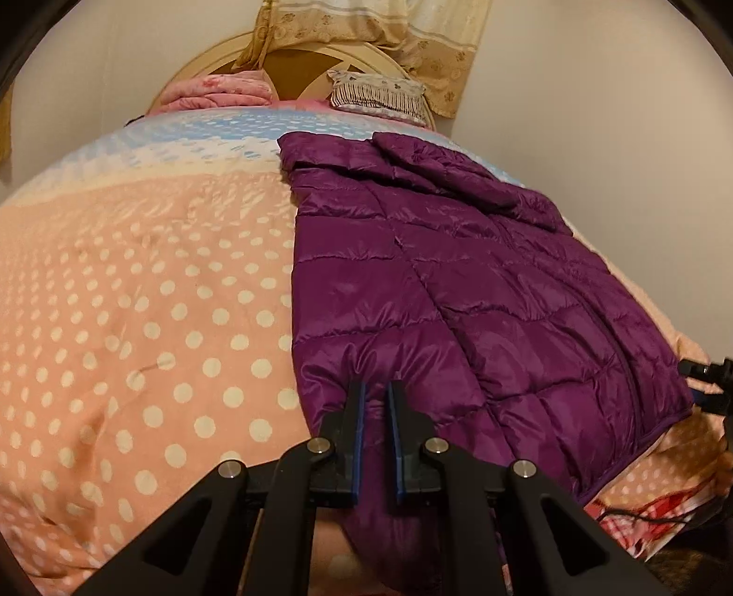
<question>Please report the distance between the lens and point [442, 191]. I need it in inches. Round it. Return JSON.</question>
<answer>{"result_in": 13}</answer>
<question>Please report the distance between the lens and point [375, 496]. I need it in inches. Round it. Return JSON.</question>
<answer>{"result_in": 3}</answer>
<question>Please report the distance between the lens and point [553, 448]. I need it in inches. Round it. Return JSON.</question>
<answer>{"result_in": 4}</answer>
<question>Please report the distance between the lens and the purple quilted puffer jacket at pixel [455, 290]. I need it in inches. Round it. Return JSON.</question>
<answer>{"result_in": 7}</answer>
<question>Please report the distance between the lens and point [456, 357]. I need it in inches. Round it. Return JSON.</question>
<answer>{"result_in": 5}</answer>
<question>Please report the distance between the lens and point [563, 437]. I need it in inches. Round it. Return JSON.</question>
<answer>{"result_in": 4}</answer>
